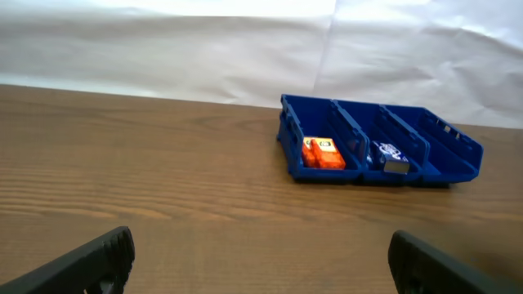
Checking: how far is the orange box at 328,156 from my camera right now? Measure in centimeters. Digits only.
38.7
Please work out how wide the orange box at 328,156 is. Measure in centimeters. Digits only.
4.0
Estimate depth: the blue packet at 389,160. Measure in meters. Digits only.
0.376
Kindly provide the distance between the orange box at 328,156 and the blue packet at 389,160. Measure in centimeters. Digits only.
8.6
